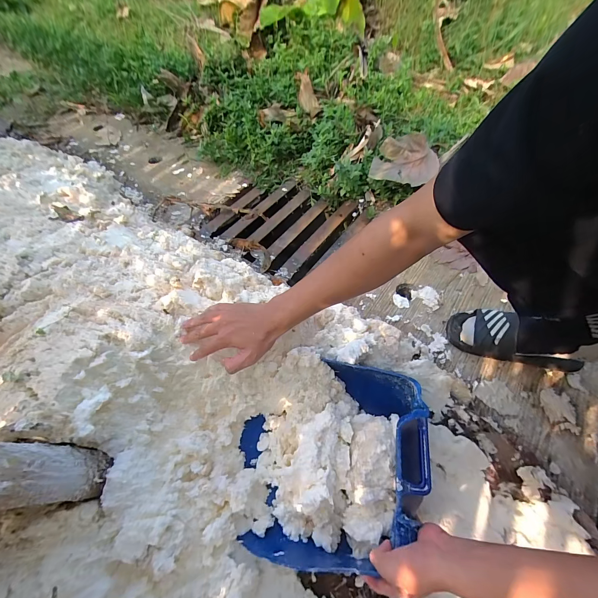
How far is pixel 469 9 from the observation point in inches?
51.26

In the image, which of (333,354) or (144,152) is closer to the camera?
(333,354)

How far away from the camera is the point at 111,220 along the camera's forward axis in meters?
0.695

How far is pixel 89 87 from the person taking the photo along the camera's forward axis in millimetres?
1252

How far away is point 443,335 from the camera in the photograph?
2.117 feet

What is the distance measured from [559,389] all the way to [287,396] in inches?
21.85

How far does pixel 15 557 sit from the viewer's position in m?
0.320

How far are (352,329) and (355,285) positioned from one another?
0.214 meters

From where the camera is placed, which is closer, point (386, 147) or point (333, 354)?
point (333, 354)

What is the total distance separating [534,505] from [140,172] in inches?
52.13

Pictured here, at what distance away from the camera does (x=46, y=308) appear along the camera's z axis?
1.671 feet

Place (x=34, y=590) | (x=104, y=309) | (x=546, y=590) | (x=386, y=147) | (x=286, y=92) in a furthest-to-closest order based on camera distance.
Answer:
(x=286, y=92) → (x=386, y=147) → (x=104, y=309) → (x=34, y=590) → (x=546, y=590)

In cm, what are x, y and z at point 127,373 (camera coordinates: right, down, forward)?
(-29.4, 12.9, 48.2)

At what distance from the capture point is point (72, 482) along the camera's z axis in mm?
357

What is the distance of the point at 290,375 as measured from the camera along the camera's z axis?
544 mm

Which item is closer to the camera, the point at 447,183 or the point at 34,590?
the point at 447,183

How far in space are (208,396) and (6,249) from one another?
0.531 metres

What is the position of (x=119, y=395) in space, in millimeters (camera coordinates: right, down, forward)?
(-305, 163, 475)

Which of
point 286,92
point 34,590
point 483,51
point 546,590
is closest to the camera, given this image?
point 546,590

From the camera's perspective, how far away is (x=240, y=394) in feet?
1.742

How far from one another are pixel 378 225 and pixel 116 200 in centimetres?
79.4

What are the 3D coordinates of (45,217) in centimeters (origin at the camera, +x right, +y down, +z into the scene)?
(-60.5, -19.5, 67.0)

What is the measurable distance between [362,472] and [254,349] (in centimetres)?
26.9
